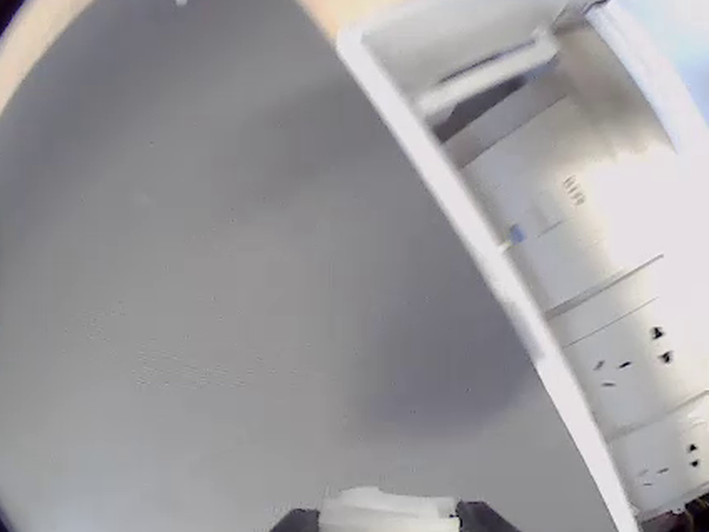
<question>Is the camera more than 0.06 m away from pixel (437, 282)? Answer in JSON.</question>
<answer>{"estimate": true}</answer>
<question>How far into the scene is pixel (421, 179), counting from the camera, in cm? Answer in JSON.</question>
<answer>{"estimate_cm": 11.3}</answer>
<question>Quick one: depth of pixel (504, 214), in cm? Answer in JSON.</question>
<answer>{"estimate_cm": 22.6}</answer>
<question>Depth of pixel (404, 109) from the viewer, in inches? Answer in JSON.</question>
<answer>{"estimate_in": 4.5}</answer>
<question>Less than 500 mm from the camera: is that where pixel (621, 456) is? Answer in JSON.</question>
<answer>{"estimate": true}</answer>
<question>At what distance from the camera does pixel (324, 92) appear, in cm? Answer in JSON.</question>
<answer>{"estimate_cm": 11.5}</answer>
